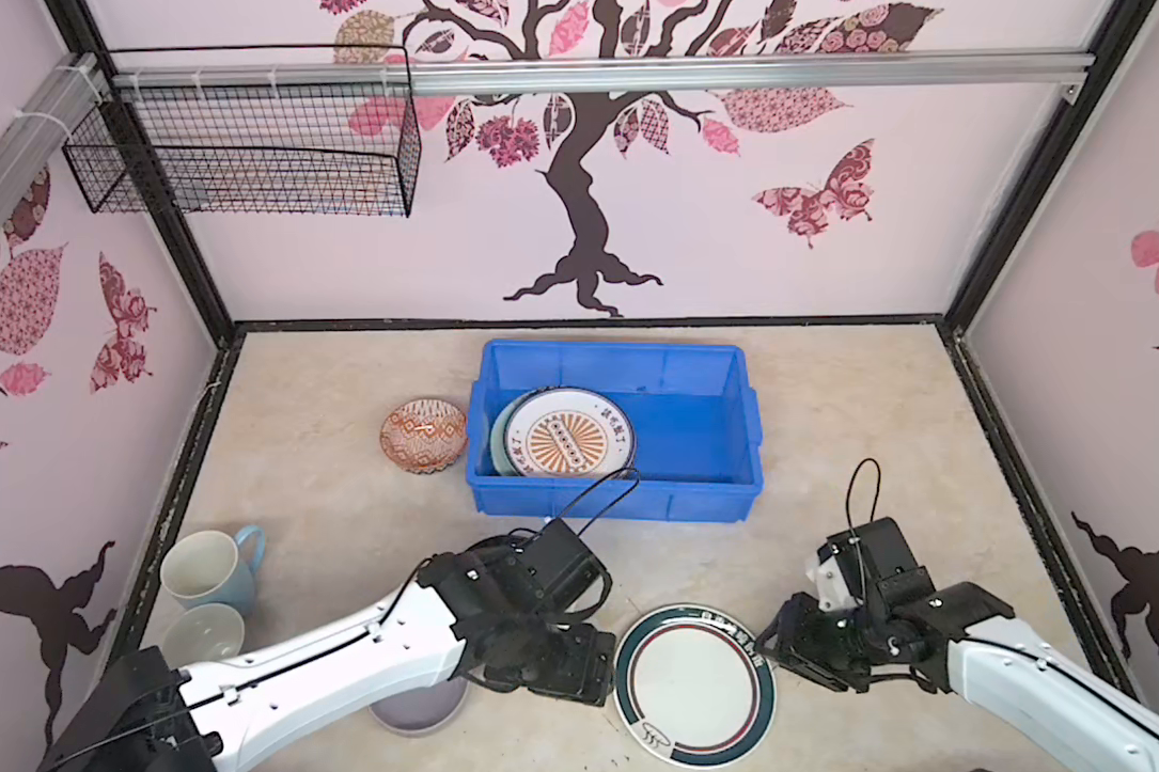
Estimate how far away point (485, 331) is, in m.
1.24
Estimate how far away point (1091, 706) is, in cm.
50.7
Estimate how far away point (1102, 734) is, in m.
0.49
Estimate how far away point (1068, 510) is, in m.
1.03
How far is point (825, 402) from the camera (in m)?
1.14
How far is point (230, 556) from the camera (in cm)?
86.7
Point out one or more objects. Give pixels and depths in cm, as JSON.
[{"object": "black wire basket", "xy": [151, 150], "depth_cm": 99.3}]
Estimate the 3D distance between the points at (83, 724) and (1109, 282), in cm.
104.4
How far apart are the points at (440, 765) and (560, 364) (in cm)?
53.4
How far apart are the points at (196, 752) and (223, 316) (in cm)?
93.4
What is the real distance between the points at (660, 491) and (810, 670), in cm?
27.1
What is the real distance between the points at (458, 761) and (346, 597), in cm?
24.3
